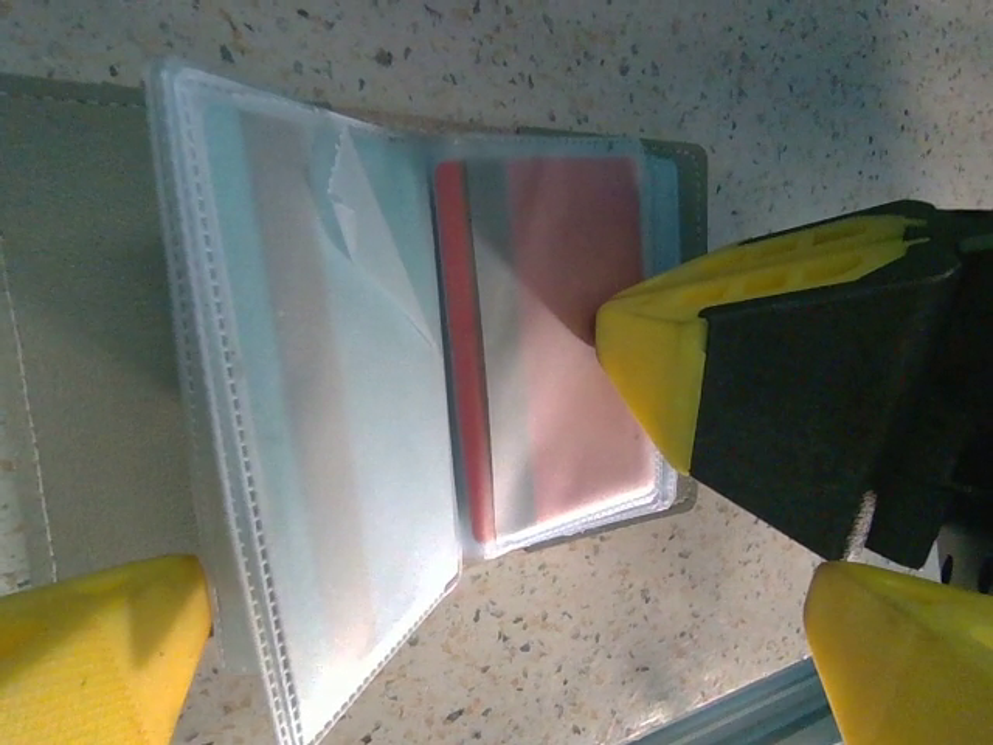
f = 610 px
Q1. Toward which side of the image, left or right, must the grey card holder at (78,311) move to be horizontally centred?
A1. right

Q2. Keeping the grey card holder at (78,311) where it is, which way must the red-pink credit card at (567,311) be moved to reach it, right or left?
A2. left

Q3. Hey, if I nudge the gripper 9 cm forward, are the fingertips going to end up past the red-pink credit card at (567,311)? (Y/N)
A3. Y.

